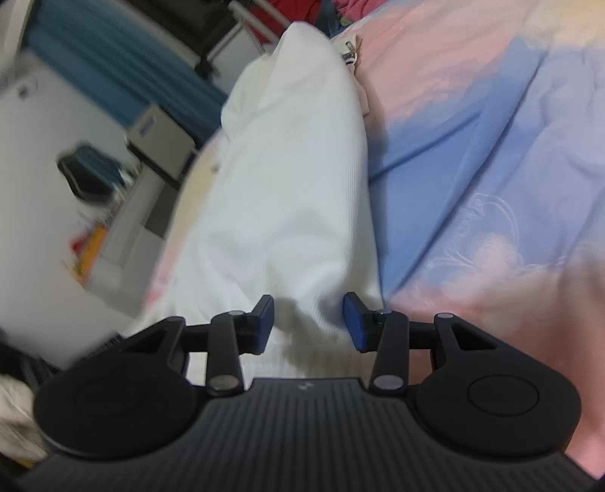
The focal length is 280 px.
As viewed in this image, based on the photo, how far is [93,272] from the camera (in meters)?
1.049

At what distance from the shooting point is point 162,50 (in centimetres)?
135.5

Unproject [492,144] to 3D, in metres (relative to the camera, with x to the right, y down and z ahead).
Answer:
(0.131, -0.067, 0.161)

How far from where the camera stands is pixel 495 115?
0.168 metres

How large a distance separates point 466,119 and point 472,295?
0.142 metres

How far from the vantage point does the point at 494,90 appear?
7.18 inches

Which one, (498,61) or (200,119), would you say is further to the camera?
(200,119)

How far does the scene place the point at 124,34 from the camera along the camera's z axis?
3.900ft

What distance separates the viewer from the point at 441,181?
0.182m

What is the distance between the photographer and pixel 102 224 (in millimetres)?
1330

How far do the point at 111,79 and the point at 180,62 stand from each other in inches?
27.00

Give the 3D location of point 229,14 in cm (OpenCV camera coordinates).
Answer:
(-49.8, -141.0, 129.6)

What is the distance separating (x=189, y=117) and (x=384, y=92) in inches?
76.50

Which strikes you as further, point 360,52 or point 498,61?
point 360,52

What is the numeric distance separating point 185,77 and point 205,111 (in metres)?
0.306

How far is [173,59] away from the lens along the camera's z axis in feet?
4.671

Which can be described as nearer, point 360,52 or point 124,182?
point 360,52

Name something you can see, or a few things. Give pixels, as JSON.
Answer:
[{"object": "shirt", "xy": [287, 182]}]
